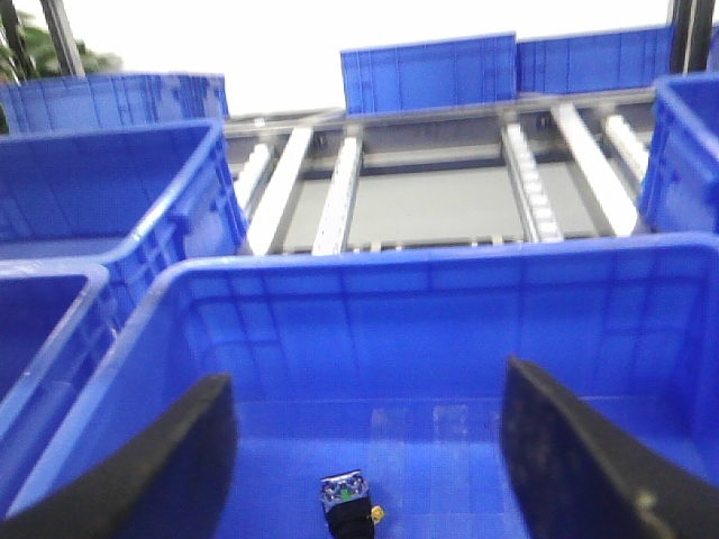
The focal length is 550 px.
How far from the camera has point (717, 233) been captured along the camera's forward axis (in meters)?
0.522

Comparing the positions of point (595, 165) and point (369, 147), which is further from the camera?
point (369, 147)

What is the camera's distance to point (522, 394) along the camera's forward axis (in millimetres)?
101

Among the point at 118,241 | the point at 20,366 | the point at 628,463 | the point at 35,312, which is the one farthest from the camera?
the point at 118,241

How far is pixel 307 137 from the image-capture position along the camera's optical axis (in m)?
1.051

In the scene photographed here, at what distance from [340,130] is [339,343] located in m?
0.685

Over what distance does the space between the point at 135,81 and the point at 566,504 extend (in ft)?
5.173

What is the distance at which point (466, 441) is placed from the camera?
1.542 feet

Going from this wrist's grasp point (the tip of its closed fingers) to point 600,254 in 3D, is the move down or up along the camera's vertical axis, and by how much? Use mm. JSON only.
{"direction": "up", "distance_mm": 34}

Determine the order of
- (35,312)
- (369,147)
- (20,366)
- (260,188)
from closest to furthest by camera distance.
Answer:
1. (35,312)
2. (20,366)
3. (260,188)
4. (369,147)

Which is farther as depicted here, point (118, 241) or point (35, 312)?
point (118, 241)

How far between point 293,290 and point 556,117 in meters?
0.745

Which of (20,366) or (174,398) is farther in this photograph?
(20,366)

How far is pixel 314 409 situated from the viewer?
0.516 meters

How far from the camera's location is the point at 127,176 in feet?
2.554

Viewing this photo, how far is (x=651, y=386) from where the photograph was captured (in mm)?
474

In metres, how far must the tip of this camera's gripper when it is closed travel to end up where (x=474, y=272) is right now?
0.319

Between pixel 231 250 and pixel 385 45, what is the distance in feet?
2.770

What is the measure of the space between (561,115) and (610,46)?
2.588 feet

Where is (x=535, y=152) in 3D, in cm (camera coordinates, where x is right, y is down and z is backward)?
(33.1, -19.3, -102.6)

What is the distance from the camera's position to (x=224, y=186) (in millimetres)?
705

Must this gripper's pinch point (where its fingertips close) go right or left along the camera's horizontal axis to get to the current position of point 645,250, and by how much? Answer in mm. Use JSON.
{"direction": "right", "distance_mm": 205}

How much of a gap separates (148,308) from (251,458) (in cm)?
16.6

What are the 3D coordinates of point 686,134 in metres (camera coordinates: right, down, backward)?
(0.334, -0.124, -0.564)

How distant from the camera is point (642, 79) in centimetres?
161.6

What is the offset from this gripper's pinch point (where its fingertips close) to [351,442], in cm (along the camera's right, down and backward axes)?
(-0.7, 13.0, -36.6)

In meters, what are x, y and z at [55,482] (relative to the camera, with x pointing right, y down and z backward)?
(-0.159, 0.120, -0.296)
